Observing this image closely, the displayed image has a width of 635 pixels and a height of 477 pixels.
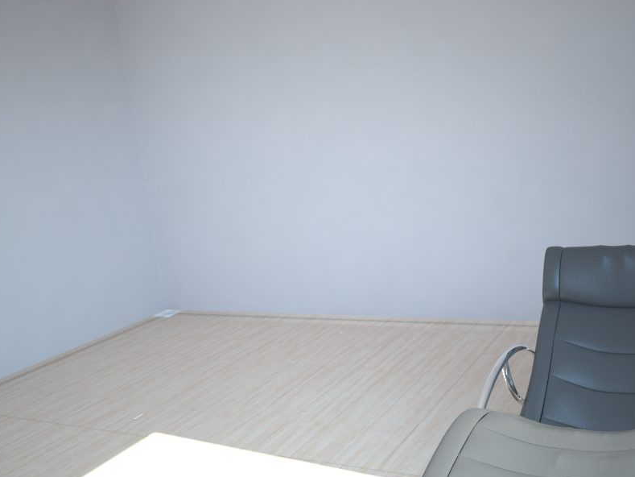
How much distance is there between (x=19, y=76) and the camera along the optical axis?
572cm

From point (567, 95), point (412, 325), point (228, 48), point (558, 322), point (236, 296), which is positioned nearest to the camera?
point (558, 322)

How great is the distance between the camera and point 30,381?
545cm

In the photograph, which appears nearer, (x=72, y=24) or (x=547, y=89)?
(x=547, y=89)

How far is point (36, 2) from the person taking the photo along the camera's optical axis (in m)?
5.88

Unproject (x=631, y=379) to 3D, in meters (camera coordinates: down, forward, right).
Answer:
(0.56, 2.80, 1.26)

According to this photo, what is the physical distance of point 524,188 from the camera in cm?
507

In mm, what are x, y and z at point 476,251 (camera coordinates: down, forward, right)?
(100, 5334, 1202)

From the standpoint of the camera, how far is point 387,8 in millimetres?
5321

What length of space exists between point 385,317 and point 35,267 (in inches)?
112

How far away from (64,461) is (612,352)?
291 centimetres

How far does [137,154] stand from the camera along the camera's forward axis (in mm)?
6771

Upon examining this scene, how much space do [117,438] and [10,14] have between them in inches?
137

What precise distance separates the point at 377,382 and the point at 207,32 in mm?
3398

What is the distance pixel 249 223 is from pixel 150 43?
1839 mm

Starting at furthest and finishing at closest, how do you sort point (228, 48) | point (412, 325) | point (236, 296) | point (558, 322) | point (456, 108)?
point (236, 296) → point (228, 48) → point (412, 325) → point (456, 108) → point (558, 322)

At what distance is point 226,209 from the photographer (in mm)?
6440

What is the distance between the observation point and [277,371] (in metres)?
4.97

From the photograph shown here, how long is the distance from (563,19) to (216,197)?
3.27 m

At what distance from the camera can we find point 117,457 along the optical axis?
3912 millimetres

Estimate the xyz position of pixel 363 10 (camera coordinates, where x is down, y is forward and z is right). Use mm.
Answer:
(-1713, 5416, 347)

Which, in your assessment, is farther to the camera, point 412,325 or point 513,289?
point 412,325
